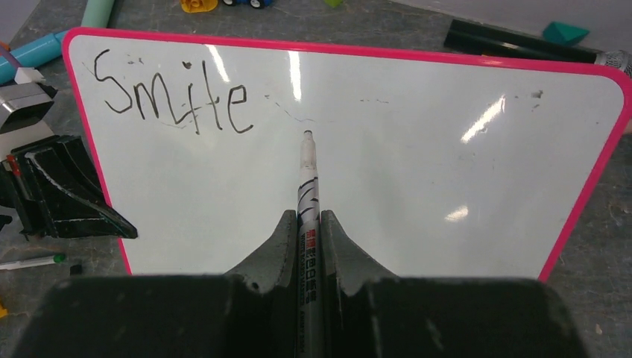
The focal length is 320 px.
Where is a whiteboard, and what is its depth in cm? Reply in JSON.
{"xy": [466, 141], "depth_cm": 22.1}
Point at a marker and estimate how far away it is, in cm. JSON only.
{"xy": [56, 259], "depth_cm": 42.7}
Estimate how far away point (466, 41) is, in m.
0.457
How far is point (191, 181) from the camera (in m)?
0.292
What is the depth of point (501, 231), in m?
0.246
